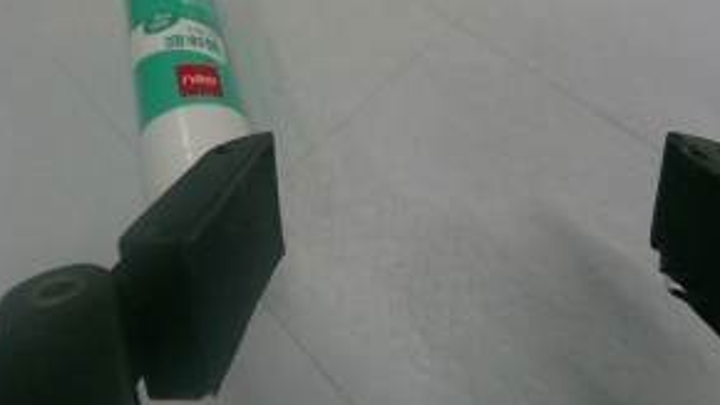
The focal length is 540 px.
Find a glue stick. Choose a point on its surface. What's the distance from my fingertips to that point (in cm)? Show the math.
Where the fingertips would meet: at (461, 167), depth ≈ 11.2 cm
Glue stick: at (189, 118), depth ≈ 12.5 cm
Ahead = object depth - fingertip depth = 12.5 - 11.2 = 1.3 cm
Right of the fingertips ≈ -6.2 cm
Down from the fingertips ≈ -1.1 cm
Total distance = sqrt(ahead^2 + right^2 + down^2) = sqrt(1.3^2 + (-6.2)^2 + (-1.1)^2) = 6.4 cm
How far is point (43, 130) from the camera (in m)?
0.160
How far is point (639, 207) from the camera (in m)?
0.131
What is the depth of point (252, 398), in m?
0.116
